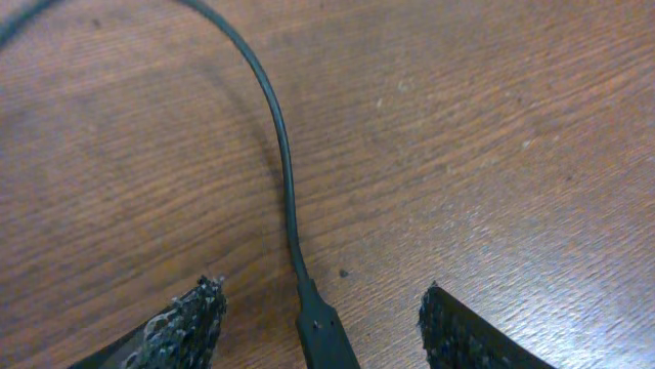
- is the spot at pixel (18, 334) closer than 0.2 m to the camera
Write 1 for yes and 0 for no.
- 1
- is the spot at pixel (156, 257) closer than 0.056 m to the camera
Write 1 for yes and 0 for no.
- 0
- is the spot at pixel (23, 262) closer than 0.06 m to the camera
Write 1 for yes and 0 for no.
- 0
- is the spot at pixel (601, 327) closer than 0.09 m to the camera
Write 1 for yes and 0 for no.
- 0
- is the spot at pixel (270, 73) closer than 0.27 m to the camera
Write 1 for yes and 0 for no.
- 1
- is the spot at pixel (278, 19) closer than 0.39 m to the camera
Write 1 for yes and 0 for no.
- 1
